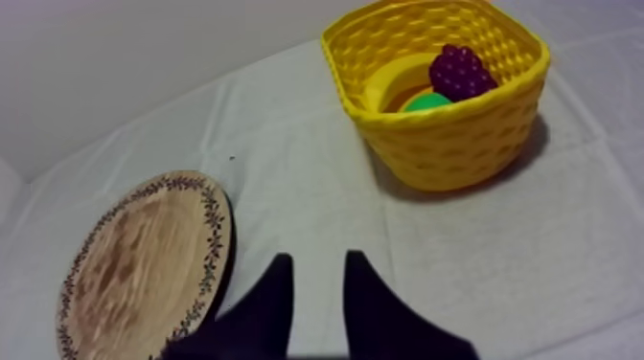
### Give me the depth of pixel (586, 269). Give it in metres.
0.22 metres.

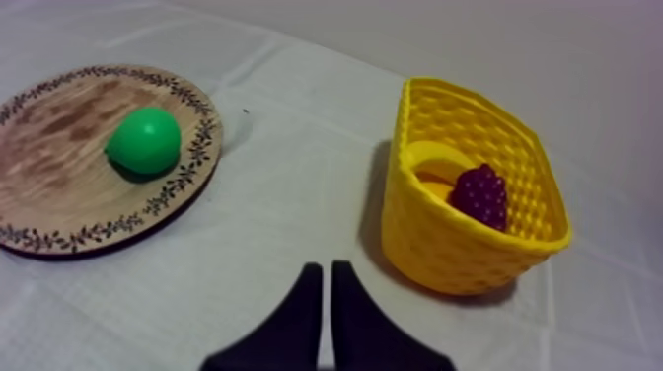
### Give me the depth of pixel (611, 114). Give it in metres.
0.55 metres.

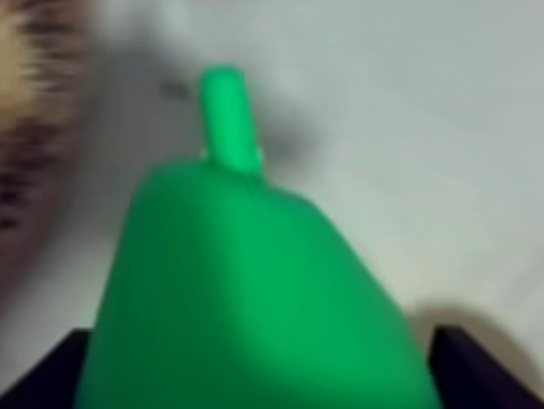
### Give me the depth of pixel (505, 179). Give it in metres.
0.36 metres.

